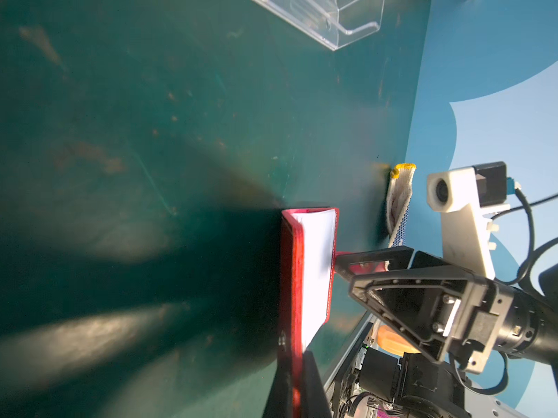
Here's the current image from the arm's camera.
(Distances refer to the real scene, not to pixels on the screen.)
the spot at pixel 521,375 distance from the spot at pixel 353,109 - 0.687 m
estimated 3D distance, the spot at pixel 308,40 to the spot at pixel 210,325 - 0.153 m
greater camera distance (the spot at pixel 207,80, the spot at pixel 353,109) - The spot at pixel 353,109
deeper of the spot at pixel 308,40 and the spot at pixel 210,325 - The spot at pixel 308,40
the spot at pixel 474,109 observed depth - 0.504 m
farther from camera (the spot at pixel 521,375 vs the spot at pixel 89,308) - The spot at pixel 521,375
